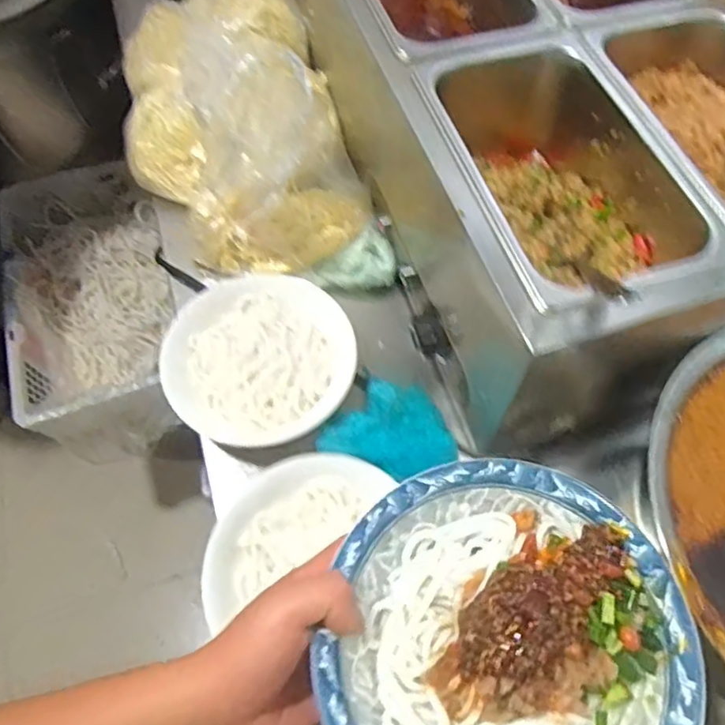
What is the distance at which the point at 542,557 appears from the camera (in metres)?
0.343

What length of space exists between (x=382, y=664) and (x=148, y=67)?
72.4cm

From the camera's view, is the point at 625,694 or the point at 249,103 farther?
the point at 249,103

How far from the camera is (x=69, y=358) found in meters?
1.051

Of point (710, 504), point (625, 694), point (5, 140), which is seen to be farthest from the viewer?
point (5, 140)

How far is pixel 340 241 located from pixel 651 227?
31.3cm

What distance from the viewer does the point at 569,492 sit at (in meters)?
0.350

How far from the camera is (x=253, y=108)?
54.0cm

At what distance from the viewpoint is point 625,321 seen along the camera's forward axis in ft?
1.355

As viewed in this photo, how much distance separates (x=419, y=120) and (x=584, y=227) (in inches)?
6.84

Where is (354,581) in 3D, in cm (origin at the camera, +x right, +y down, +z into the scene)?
(-0.4, 11.6, 34.6)

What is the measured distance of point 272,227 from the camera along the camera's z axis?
66.5cm

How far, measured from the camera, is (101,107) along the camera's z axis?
109.2cm

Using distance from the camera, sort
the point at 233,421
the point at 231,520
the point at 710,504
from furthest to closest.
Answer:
the point at 233,421 → the point at 231,520 → the point at 710,504

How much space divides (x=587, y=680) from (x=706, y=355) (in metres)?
0.276

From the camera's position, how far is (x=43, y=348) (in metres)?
1.024

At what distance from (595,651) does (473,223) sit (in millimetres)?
272

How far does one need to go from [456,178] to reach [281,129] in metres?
0.169

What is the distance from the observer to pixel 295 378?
1.878 ft

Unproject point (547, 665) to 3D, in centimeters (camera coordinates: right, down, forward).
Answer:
(8.8, 14.2, 30.4)

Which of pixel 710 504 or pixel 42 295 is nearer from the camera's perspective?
pixel 710 504

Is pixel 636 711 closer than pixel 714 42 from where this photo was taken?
Yes

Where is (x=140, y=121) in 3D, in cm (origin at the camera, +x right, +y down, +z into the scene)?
(-24.7, -27.0, 68.3)
